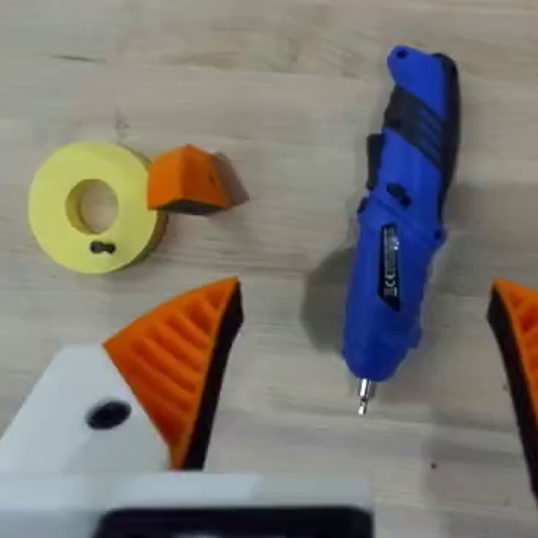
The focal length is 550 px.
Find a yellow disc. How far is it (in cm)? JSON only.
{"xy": [84, 162], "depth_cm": 36.3}
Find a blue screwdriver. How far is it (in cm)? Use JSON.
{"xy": [413, 150], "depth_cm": 32.5}
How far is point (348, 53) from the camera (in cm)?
36.4
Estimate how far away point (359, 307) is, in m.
0.331
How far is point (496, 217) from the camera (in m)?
0.362
